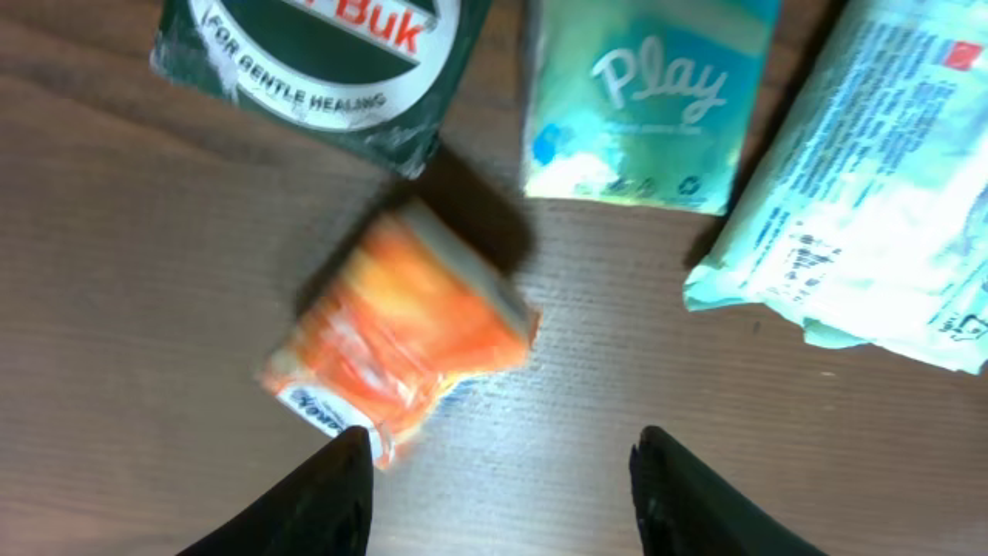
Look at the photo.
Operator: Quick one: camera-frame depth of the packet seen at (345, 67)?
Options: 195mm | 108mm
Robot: 108mm
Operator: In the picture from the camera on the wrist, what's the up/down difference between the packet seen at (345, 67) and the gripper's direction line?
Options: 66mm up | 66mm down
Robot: 66mm up
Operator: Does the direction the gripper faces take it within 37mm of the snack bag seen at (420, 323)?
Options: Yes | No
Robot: Yes
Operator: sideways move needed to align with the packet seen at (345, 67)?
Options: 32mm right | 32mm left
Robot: 32mm left
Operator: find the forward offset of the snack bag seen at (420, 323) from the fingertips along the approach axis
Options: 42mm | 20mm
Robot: 42mm
